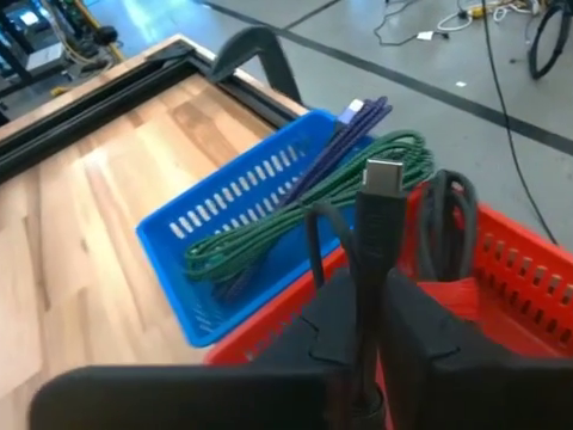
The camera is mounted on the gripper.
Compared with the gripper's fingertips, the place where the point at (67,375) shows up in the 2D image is lower.
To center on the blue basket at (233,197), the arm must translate left.
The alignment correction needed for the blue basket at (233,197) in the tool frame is 8 cm left and 3 cm down.
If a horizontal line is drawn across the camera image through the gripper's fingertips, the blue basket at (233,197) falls above it.
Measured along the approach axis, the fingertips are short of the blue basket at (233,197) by 17 cm.
